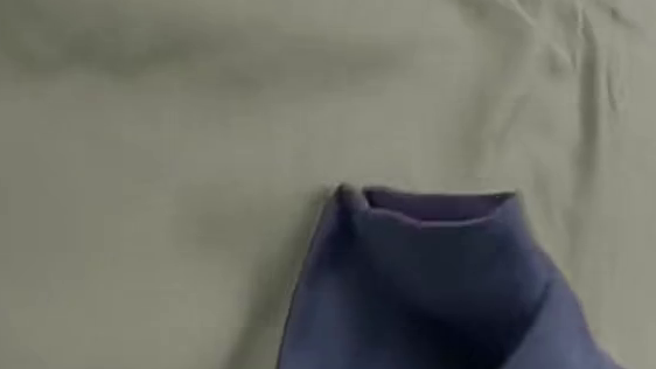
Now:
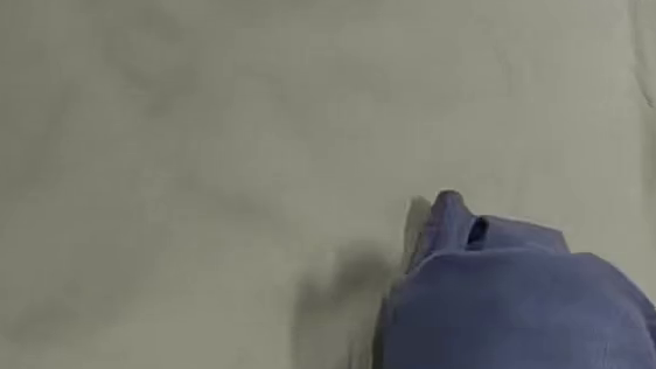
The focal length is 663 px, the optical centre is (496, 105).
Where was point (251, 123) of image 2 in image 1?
out of view
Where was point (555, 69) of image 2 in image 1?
out of view
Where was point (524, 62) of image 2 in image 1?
out of view
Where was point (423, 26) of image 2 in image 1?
out of view
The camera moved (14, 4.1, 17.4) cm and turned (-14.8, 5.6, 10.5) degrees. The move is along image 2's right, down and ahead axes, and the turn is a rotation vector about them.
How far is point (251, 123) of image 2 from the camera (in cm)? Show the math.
Same point in image 1: out of view, so can't triangulate
Depth by eye ≈ 18.0 cm
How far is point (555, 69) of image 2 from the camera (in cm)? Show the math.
Same point in image 1: out of view, so can't triangulate
Depth by eye ≈ 42.2 cm
